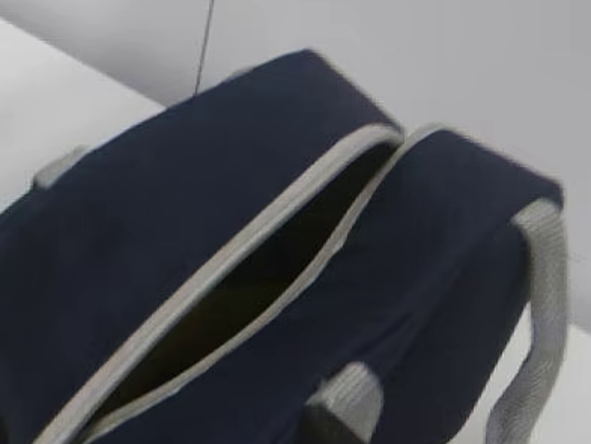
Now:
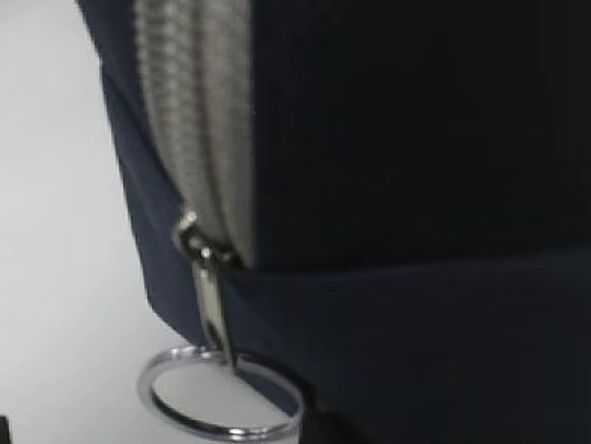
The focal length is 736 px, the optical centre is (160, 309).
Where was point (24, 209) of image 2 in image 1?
out of view
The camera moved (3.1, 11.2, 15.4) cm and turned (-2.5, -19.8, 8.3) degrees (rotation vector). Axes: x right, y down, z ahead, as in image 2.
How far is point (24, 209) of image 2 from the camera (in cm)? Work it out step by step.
Match in image 1: out of view, so can't triangulate
Estimated depth ≈ 27.2 cm
